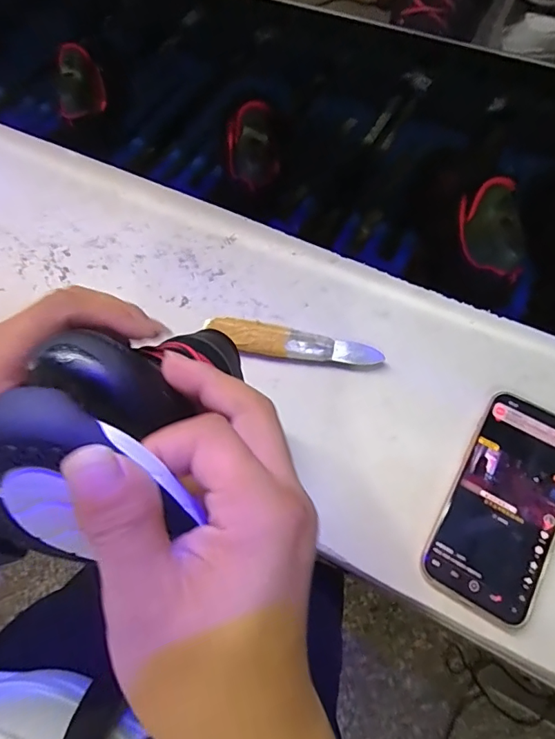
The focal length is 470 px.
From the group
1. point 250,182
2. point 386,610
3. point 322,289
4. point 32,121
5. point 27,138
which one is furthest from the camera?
point 386,610

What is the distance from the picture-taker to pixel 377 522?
0.385 m

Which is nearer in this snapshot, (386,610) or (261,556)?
(261,556)

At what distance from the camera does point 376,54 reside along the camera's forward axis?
26.07 inches

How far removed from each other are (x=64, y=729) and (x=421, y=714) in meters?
0.932

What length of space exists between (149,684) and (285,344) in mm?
310

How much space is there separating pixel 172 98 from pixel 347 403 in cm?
65.1

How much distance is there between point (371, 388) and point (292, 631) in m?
0.281

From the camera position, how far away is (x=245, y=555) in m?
0.157

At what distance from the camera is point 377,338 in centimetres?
45.1

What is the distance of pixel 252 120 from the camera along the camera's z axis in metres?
0.564

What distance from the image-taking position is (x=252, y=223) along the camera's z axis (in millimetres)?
524

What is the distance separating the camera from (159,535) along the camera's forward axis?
0.520 feet

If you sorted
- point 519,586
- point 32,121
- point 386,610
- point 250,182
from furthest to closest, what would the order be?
point 386,610 > point 32,121 > point 250,182 > point 519,586

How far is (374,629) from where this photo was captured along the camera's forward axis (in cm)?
104.2

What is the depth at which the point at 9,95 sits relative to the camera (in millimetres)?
764

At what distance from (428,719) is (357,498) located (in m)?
0.884

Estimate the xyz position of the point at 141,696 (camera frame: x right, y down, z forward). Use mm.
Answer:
(-41, 99, 150)

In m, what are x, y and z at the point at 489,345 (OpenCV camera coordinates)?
(0.198, -0.023, 0.434)

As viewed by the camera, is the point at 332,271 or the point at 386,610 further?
the point at 386,610

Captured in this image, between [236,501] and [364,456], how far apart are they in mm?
257

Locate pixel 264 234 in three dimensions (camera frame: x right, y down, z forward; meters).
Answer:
(-0.014, -0.151, 0.512)

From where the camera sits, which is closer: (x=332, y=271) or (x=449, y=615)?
(x=449, y=615)
